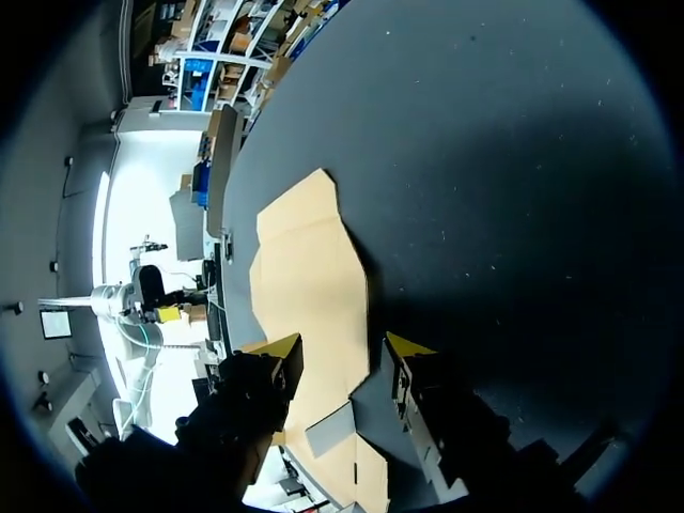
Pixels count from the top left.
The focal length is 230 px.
depth to the flat box at (305, 278): 19.7 cm
point (298, 414) vs point (408, 243) nearer camera: Point (408, 243)
viewer distance to point (169, 378): 220.3 cm
